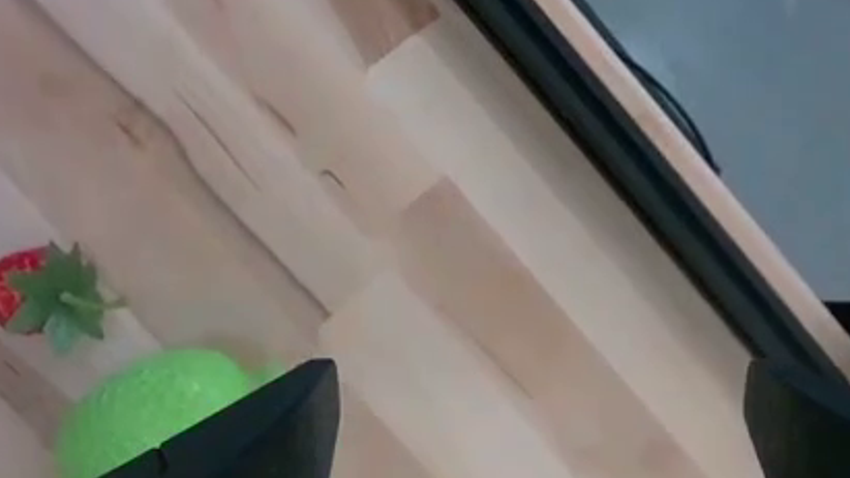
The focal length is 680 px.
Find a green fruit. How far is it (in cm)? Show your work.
Position in the image: (180, 385)
Endpoints: (56, 453), (231, 359)
Size in pixels = √((231 − 56)² + (453 − 359)²) = 199 px
Physical size ≈ 6.4 cm
Distance from the camera = focal length × physical size / size in pixels = 680 × 6.4 / 199 = 21.9 cm
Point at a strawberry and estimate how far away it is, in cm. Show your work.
Position in the image: (42, 296)
Endpoints: (13, 253), (77, 337)
Size in pixels = √((77 − 13)² + (337 − 253)²) = 106 px
Physical size ≈ 3.6 cm
Distance from the camera = focal length × physical size / size in pixels = 680 × 3.6 / 106 = 23.1 cm
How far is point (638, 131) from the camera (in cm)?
28.5
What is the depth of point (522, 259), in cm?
28.9
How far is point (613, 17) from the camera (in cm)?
121.3
